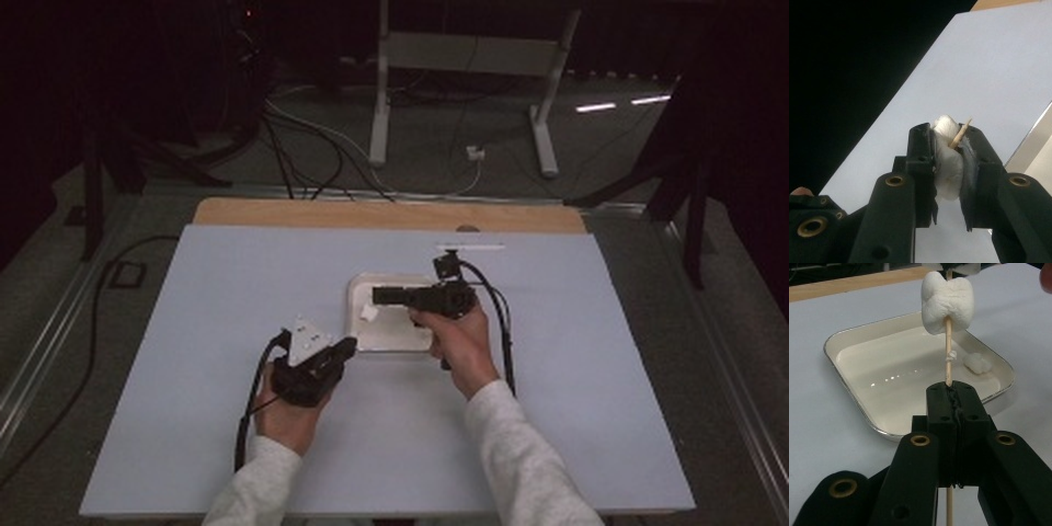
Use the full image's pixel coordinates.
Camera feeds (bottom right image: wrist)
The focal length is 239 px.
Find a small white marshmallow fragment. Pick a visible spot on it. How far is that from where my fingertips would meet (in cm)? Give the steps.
Where the fingertips would meet: pixel (946, 410), depth ≈ 11.4 cm
Small white marshmallow fragment: pixel (977, 362), depth ≈ 25.3 cm
Ahead = object depth - fingertip depth = 25.3 - 11.4 = 13.9 cm
Right of the fingertips ≈ 4.6 cm
Down from the fingertips ≈ -4.2 cm
Straight-line distance = √(ahead² + right² + down²) = √(13.9² + 4.6² + (-4.2)²) = 15.2 cm
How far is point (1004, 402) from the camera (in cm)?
22.9
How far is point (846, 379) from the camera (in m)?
0.228
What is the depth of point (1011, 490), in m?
0.057
